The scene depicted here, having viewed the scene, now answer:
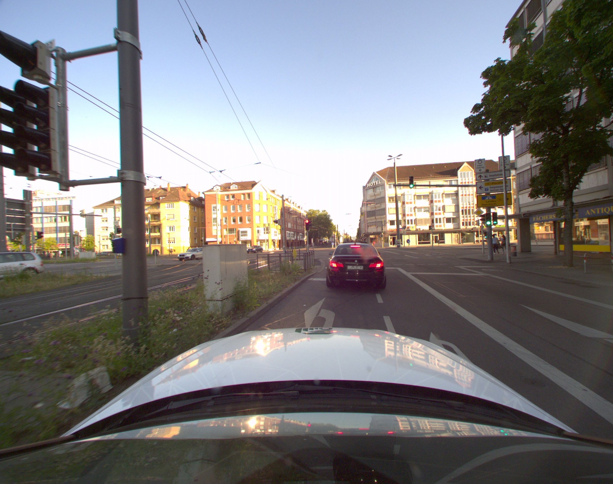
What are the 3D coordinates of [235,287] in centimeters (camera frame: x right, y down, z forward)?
(-162, 99, 496)

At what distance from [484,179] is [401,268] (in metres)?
9.28

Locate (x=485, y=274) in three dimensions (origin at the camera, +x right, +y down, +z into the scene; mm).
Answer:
(7591, 1442, 9977)

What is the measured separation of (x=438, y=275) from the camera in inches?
384

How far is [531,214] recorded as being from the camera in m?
16.1

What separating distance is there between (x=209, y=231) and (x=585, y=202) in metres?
66.7

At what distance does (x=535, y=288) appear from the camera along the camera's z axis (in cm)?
708

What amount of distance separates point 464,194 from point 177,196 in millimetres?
76231

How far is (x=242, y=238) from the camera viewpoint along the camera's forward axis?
207 ft

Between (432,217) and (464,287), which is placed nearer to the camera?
(464,287)

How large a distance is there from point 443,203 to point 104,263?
6540 cm

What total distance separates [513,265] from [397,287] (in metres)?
9.07

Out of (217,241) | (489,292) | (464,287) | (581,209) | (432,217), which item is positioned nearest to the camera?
(489,292)

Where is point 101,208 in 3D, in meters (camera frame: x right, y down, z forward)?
(-63.77, -9.61, 69.94)

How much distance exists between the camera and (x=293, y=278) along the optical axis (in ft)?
28.3

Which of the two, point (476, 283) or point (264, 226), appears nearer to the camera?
point (476, 283)

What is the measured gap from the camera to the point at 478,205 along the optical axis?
1558 centimetres

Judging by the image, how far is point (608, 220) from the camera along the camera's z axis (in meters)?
12.6

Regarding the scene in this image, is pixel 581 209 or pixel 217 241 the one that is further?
pixel 217 241

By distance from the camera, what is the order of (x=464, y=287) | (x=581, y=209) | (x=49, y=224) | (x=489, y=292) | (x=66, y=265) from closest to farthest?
1. (x=489, y=292)
2. (x=464, y=287)
3. (x=581, y=209)
4. (x=66, y=265)
5. (x=49, y=224)

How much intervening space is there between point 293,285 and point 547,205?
2048 cm

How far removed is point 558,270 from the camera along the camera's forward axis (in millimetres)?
9982

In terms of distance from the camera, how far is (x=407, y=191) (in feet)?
187
